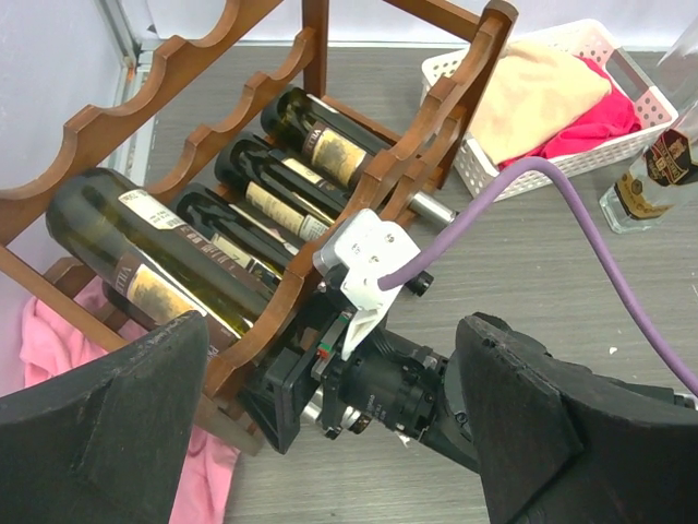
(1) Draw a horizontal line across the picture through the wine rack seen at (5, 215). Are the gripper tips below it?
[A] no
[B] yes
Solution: B
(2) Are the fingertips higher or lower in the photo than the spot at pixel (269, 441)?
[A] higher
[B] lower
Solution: A
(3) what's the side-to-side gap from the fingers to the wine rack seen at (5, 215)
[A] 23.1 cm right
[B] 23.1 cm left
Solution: B
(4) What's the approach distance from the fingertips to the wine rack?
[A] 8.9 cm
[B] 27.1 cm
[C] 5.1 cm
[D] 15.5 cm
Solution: D
